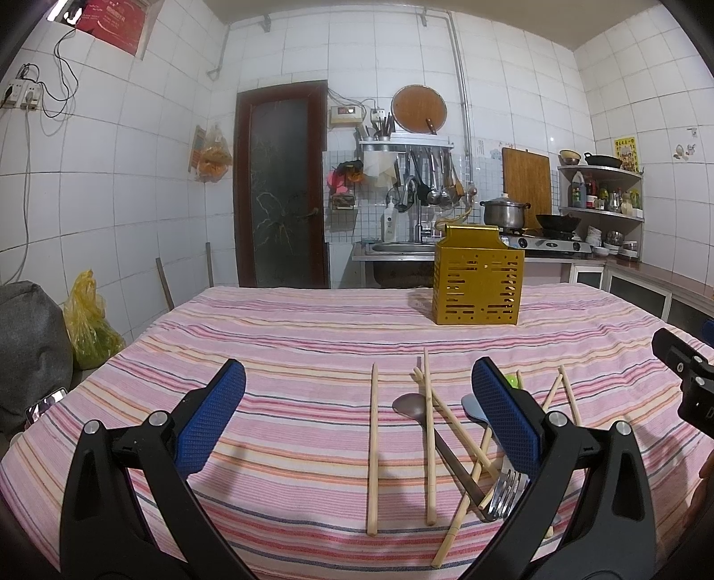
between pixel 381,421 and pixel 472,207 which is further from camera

Pixel 472,207 is further away.

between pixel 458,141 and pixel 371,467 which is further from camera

Pixel 458,141 is further away.

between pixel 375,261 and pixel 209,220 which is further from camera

Pixel 209,220 is further away.

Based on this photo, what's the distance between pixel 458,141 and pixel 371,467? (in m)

~1.89 m

